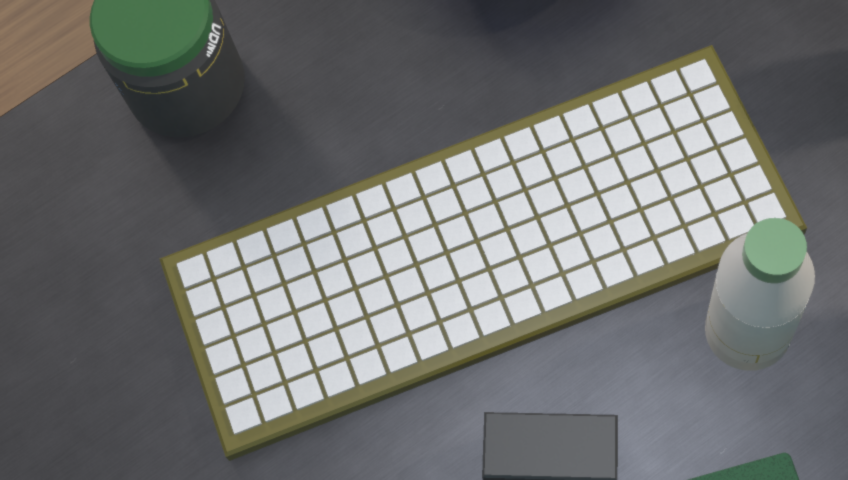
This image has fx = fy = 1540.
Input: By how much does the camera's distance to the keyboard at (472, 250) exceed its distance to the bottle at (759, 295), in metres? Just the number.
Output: 0.121
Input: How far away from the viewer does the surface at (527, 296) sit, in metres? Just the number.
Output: 0.882
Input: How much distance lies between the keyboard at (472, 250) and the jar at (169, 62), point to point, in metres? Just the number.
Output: 0.204
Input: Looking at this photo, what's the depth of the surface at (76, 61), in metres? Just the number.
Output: 1.829
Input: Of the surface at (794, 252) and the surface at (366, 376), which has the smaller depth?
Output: surface at (794, 252)
